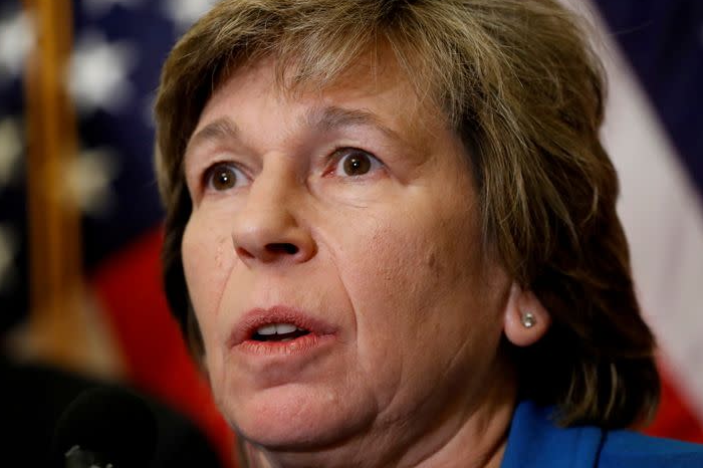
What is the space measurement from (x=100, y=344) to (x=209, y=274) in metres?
1.74

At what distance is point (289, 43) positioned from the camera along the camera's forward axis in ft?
4.28

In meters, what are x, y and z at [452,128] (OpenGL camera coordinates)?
(0.15, 0.15, -1.30)

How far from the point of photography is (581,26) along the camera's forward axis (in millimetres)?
1539

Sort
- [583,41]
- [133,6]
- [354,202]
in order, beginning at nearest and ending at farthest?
[354,202]
[583,41]
[133,6]

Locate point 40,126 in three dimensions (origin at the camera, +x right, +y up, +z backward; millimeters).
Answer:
(-999, 347, -2901)

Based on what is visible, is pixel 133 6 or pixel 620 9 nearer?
pixel 620 9

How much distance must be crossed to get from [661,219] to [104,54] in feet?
5.72

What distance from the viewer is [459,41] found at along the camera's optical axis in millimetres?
1320

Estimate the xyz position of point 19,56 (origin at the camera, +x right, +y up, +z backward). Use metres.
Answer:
(-1.07, 0.57, -2.90)

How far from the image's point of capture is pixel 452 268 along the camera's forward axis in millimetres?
1265

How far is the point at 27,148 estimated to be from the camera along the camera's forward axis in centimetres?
292

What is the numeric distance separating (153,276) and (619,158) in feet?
4.75

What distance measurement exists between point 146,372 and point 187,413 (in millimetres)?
217

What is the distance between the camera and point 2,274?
2.92 m

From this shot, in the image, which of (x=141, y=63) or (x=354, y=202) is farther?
(x=141, y=63)

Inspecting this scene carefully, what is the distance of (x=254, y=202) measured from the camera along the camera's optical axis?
1230 millimetres

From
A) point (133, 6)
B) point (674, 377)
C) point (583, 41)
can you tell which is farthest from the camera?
point (133, 6)

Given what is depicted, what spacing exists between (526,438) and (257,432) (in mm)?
421

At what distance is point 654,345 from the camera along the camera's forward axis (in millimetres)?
1519

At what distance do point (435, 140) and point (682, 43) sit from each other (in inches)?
49.5

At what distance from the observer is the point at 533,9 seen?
4.75 ft

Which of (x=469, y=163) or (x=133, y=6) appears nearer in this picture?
(x=469, y=163)
